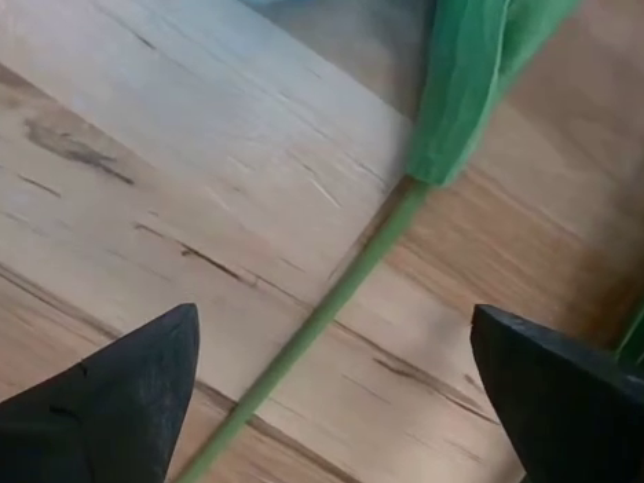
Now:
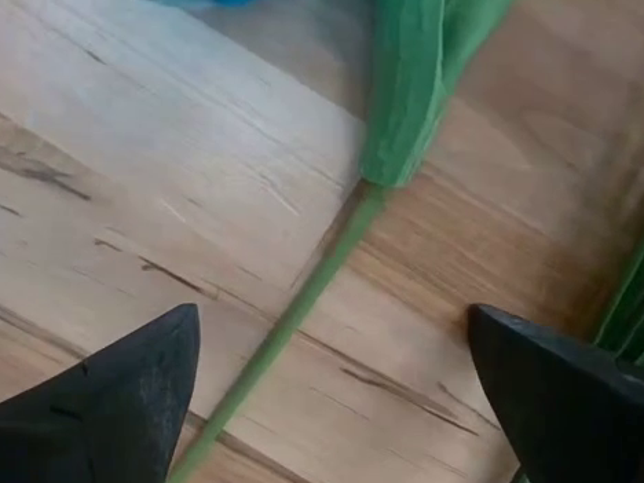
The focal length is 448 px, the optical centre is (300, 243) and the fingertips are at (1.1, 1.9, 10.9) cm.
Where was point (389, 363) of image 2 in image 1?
[420, 355]
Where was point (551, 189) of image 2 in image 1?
[587, 194]
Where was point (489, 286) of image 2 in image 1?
[522, 286]
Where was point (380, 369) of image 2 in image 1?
[411, 361]
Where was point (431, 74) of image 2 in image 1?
[487, 81]
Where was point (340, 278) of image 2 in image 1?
[378, 272]
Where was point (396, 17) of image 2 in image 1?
[457, 21]
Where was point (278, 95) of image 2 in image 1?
[329, 89]
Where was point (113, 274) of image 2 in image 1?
[152, 258]
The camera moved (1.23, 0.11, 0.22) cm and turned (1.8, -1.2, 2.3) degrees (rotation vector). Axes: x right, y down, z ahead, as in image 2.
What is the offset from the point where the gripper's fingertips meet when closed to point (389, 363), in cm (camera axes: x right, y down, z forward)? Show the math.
Match in image 1: (420, 355)
Lens distortion: small
Without the rotation = (420, 355) rotated by (-1.8, 1.2, -2.3) degrees = (436, 366)
Shift in x = 436 - 389 = 47 px
Pixels from centre = 436 - 300 = 136 px
Depth = (focal length * move right - pixels from centre * move ahead) / shift = (448 * 1.23 - 136 * 0.22) / 47 = (551.04 - 29.92) / 47 = 521.12 / 47 = 11.1 cm
Right of the camera = (x - centre x) * depth / focal length = (389 - 300) * 11.1 / 448 = 2.2 cm
Down from the camera = (y - centre y) * depth / focal length = (363 - 243) * 11.1 / 448 = 3.0 cm
From the fingertips = (right, down, depth) - fingertips = (2.2, 3.0, 11.1) - (1.1, 1.9, 10.9) = (1.1, 1.1, 0.2) cm
Between the fingers? maybe
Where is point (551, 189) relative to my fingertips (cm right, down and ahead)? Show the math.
Match in image 1: (587, 194)
Lens distortion: small
Without the rotation = (587, 194) rotated by (-1.8, 1.2, -2.3) degrees = (597, 196)
Shift in x = 597 - 551 = 46 px
Pixels from centre = 597 - 300 = 297 px
Depth = (focal length * move right - pixels from centre * move ahead) / shift = (448 * 1.23 - 297 * 0.22) / 46 = (551.04 - 65.34) / 46 = 485.7 / 46 = 10.6 cm
Right of the camera = (x - centre x) * depth / focal length = (551 - 300) * 10.6 / 448 = 5.9 cm
Down from the camera = (y - centre y) * depth / focal length = (189 - 243) * 10.6 / 448 = -1.3 cm
From the fingertips = (right, down, depth) - fingertips = (5.9, -1.3, 10.6) - (1.1, 1.9, 10.9) = (4.8, -3.2, -0.3) cm
Between the fingers? no
